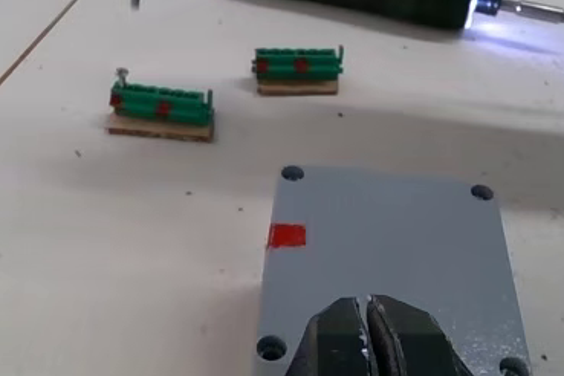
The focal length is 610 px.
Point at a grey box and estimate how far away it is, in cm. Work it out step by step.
Pixel: (387, 275)
Edges: (260, 294), (515, 294)
Size in the image = 515 − 260 = 255 px
Real size ≈ 7.1 cm
Depth = focal length × real size / size in the image = 610 × 7.1 / 255 = 17.0 cm
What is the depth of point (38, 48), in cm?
32.9
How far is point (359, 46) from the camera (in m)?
0.359
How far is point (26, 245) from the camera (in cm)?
23.6
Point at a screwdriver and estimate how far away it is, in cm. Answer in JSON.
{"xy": [440, 2], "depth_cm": 36.5}
